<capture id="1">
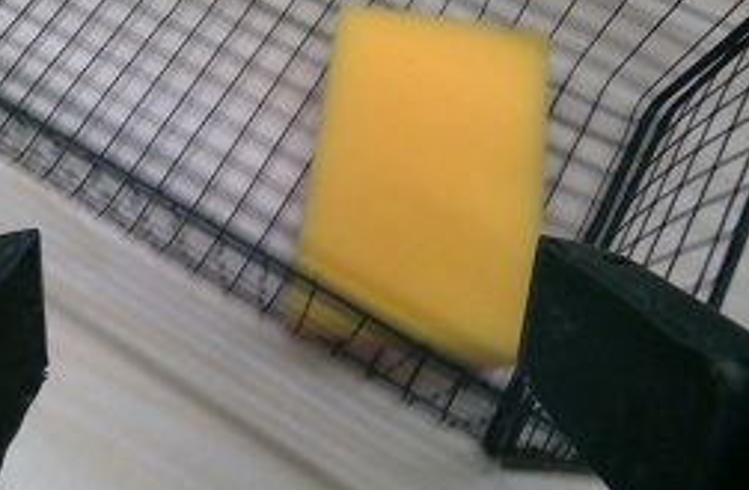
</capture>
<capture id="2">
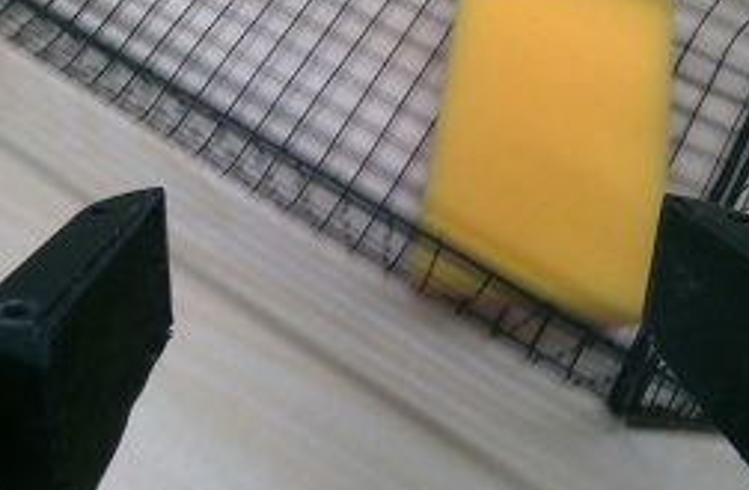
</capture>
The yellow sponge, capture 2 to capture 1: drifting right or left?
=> left
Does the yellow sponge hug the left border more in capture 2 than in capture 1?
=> no
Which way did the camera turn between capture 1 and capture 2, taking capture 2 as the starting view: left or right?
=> right
